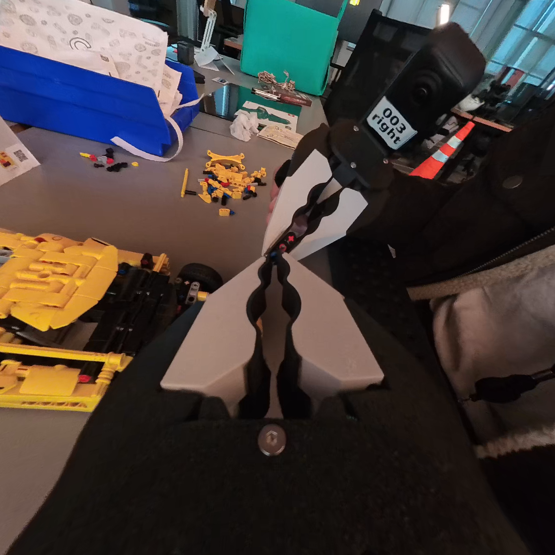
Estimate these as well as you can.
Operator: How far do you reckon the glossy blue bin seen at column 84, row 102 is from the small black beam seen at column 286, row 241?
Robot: About 42.6 cm
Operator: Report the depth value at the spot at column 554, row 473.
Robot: About 16.6 cm
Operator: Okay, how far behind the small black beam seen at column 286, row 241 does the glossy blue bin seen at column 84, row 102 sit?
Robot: About 19.2 cm
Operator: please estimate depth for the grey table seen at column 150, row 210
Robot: About 31.8 cm
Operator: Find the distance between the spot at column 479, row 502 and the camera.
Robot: About 4.4 cm
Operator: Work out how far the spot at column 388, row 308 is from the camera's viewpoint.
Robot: About 27.3 cm
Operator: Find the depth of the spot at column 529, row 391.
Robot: About 21.4 cm
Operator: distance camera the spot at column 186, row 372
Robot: About 6.7 cm
